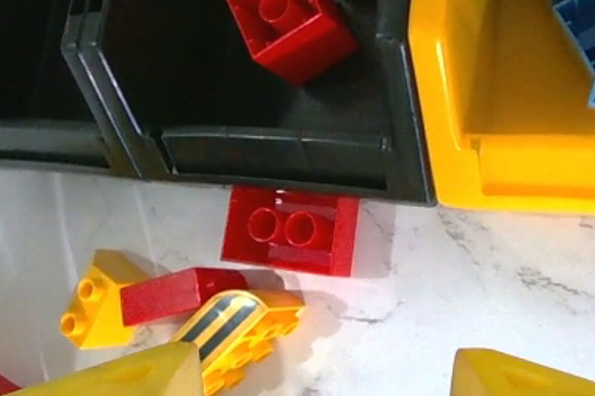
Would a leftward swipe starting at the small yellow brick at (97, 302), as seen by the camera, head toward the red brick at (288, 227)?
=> no
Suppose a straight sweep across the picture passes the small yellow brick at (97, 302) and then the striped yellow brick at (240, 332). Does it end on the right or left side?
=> right
